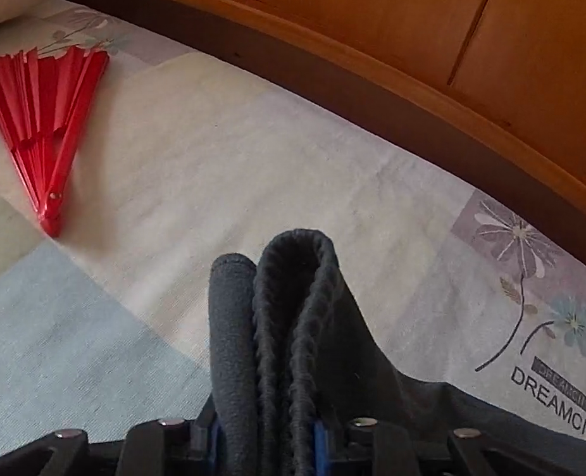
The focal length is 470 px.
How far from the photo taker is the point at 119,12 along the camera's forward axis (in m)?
0.587

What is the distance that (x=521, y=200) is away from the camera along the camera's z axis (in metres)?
0.447

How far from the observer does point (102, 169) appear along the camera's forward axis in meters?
0.376

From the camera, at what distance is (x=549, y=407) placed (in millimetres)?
299

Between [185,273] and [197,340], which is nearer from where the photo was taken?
[197,340]

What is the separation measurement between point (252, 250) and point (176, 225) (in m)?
0.061

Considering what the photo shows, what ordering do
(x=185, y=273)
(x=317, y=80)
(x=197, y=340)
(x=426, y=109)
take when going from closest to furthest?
(x=197, y=340) < (x=185, y=273) < (x=426, y=109) < (x=317, y=80)

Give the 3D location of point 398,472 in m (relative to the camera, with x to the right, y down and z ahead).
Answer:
(0.019, 0.040, 0.073)

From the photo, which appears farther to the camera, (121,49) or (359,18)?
(121,49)

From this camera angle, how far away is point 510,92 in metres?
0.406

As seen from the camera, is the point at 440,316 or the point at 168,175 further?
the point at 168,175

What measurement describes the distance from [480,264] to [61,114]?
39.6 centimetres

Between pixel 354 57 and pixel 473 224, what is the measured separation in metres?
0.206

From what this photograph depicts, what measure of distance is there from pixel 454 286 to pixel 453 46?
9.22 inches

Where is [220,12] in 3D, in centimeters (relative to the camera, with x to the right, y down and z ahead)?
(-8.2, -26.9, 51.2)

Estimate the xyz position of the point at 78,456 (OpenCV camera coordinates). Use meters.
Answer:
(-0.040, 0.040, 0.075)

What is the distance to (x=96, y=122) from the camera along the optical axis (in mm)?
415

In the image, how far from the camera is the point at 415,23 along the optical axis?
0.426 metres

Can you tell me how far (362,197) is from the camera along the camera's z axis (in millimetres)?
410

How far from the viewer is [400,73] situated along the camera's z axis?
0.442 meters

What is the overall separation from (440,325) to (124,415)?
0.227 metres

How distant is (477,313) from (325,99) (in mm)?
288

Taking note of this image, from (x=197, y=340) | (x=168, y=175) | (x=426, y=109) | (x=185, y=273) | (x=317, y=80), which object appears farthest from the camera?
(x=317, y=80)
